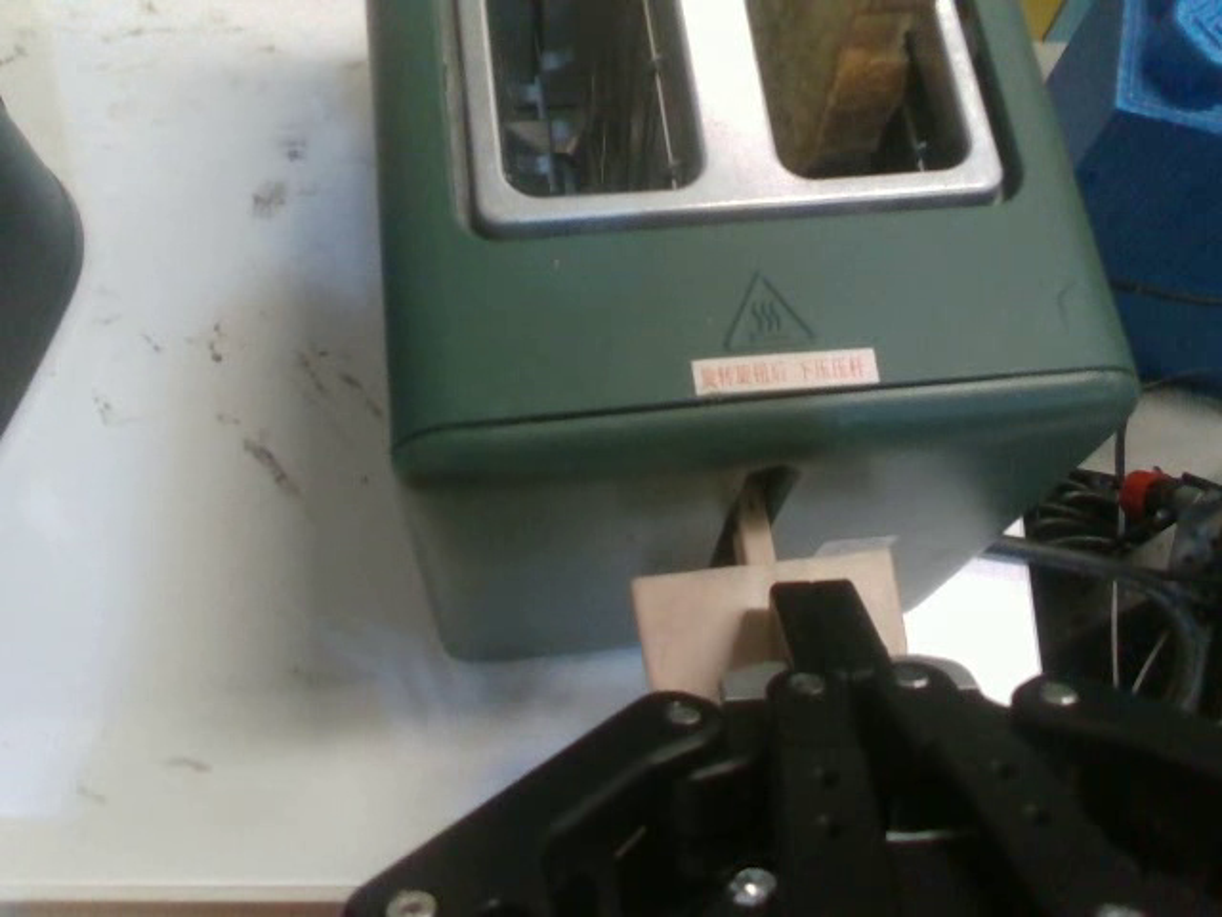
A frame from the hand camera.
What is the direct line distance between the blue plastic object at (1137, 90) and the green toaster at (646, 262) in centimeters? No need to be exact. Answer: The 3D distance between the blue plastic object at (1137, 90) and the green toaster at (646, 262) comes to 66 cm.
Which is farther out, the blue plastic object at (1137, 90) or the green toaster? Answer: Of the blue plastic object at (1137, 90) and the green toaster, the one sitting further away is the blue plastic object.
